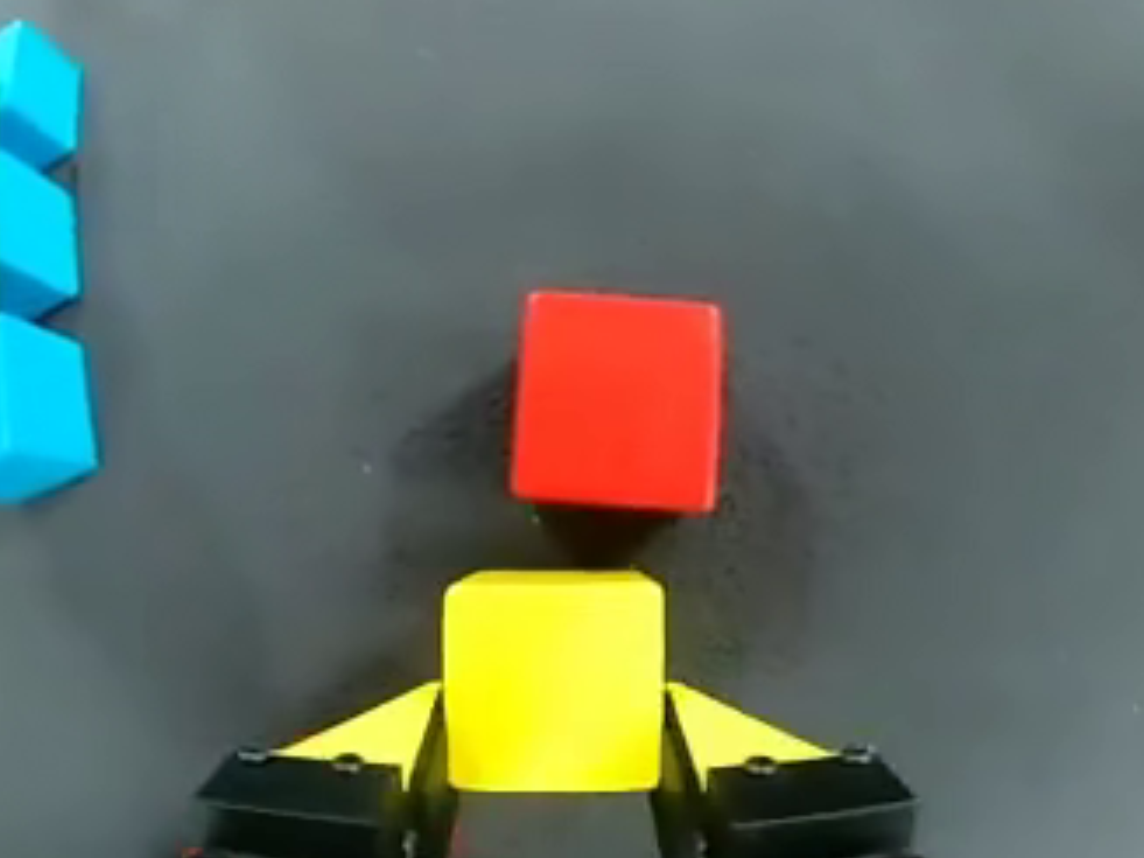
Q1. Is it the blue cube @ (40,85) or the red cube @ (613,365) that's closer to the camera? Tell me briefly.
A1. It looks like the red cube is nearer.

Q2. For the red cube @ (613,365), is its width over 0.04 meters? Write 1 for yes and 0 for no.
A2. 0

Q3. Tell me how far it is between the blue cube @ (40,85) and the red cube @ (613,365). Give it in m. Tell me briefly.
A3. It's about 0.162 meters.

